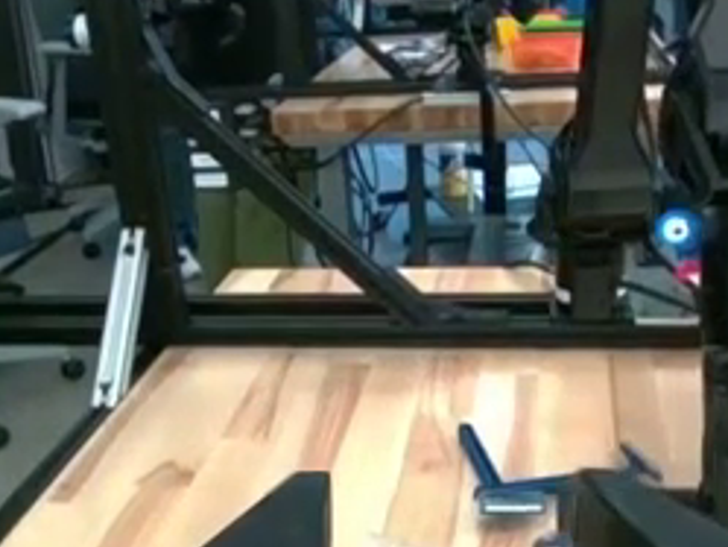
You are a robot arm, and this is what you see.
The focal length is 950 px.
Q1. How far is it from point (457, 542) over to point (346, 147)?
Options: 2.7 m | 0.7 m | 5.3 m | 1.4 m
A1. 1.4 m

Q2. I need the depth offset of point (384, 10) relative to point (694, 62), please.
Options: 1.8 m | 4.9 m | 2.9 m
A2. 1.8 m

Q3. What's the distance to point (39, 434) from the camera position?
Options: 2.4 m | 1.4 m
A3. 2.4 m

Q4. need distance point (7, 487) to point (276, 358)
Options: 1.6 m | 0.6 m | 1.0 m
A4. 1.6 m

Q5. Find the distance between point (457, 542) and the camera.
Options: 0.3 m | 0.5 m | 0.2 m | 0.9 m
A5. 0.5 m

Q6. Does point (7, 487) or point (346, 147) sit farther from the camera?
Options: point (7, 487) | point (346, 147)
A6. point (7, 487)

